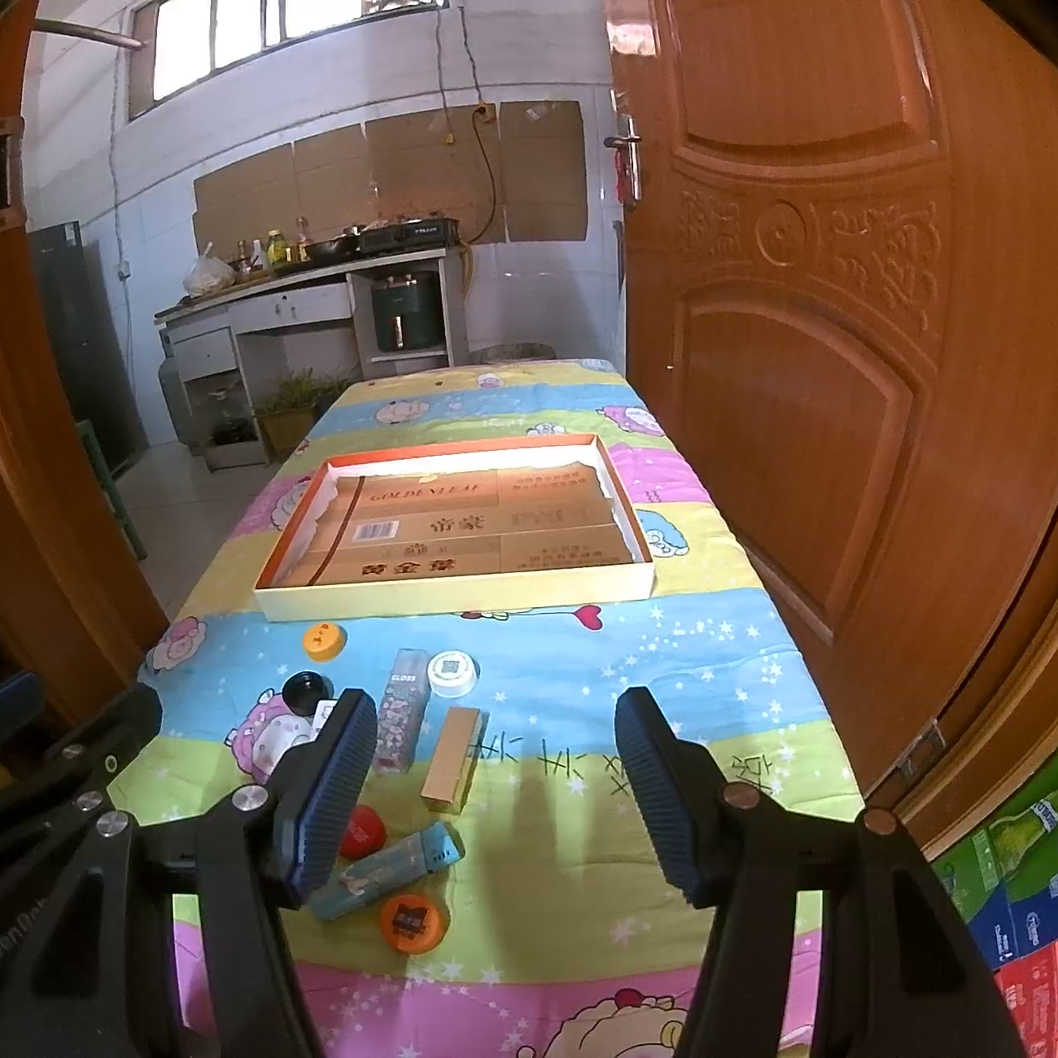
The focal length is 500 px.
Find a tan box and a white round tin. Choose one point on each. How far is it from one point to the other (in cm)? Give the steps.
Tan box: pixel (455, 758), depth ≈ 25.1 cm
White round tin: pixel (452, 674), depth ≈ 30.3 cm
Difference across the image ≈ 3.6 cm
Depth difference = 30.3 − 25.1 = 5.2 cm
Straight-line distance = √(difference across the image² + depth difference²) = √(3.6² + 5.2²) = 6.3 cm
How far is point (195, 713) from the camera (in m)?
0.295
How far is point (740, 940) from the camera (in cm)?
4.6
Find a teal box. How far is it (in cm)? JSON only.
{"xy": [386, 870], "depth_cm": 20.6}
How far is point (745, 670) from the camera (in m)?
0.297
